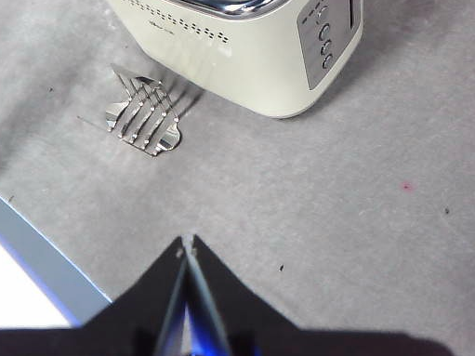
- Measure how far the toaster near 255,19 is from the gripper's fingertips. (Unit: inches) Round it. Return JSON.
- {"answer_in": 9}
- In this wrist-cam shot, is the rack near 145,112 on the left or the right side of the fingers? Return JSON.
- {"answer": "left"}
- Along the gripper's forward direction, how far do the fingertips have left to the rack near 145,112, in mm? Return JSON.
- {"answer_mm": 391}
